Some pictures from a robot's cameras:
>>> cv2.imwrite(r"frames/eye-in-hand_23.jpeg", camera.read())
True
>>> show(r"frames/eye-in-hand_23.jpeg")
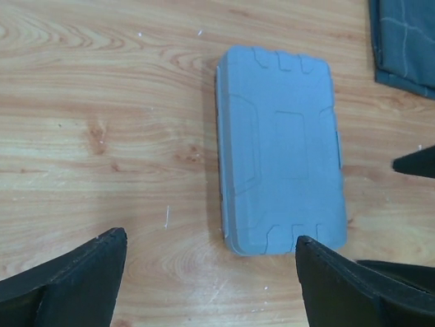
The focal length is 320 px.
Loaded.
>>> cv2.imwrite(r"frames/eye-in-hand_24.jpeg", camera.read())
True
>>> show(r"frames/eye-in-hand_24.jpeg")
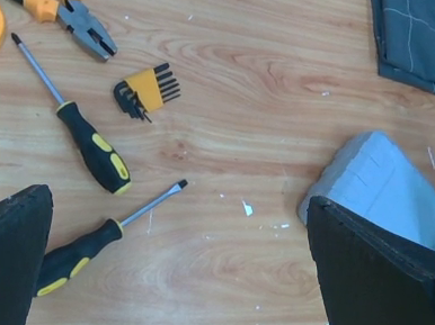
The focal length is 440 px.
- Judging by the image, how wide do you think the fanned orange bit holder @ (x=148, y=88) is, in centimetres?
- 3.5 cm.
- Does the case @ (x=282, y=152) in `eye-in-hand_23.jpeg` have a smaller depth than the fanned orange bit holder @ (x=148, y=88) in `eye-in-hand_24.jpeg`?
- Yep.
